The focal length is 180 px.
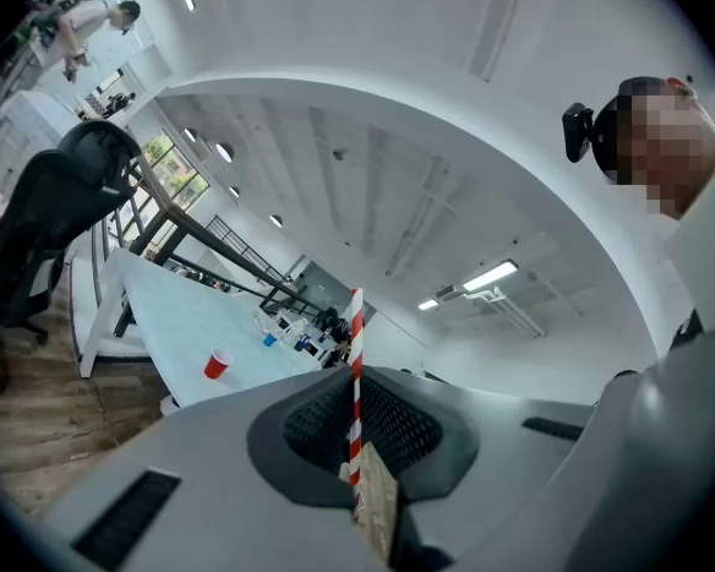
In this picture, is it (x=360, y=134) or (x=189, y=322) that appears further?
(x=360, y=134)

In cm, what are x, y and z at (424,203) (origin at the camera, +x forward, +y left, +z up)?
(306.8, -121.3, 147.7)

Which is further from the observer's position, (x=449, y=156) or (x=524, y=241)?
(x=524, y=241)

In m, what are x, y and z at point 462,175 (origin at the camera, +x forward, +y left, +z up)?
(2.161, -1.482, 1.536)

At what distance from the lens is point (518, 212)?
6.493 feet

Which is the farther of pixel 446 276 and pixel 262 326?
pixel 446 276

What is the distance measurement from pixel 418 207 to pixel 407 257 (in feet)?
6.239

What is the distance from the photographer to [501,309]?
9.573ft

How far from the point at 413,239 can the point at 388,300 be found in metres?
3.013

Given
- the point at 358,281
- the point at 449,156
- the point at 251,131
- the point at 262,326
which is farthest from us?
the point at 358,281

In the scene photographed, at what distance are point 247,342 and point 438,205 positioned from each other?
3.275 meters

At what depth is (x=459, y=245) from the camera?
3329 mm

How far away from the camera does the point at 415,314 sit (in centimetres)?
662.0

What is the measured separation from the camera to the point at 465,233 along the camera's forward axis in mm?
2984

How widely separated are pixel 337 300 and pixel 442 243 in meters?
4.138

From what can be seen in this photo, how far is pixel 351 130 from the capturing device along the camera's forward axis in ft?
8.487

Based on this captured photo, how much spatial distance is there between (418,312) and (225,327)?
6.541m

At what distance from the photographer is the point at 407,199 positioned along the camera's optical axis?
322.8cm

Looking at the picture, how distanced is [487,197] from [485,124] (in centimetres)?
188.9

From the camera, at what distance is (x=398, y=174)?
2.872 meters

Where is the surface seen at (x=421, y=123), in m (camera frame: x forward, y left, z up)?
(0.800, -0.368, 0.914)

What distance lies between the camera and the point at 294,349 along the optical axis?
1.335m

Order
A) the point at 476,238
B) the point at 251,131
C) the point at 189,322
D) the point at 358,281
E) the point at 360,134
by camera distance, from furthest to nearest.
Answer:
the point at 358,281
the point at 251,131
the point at 476,238
the point at 360,134
the point at 189,322
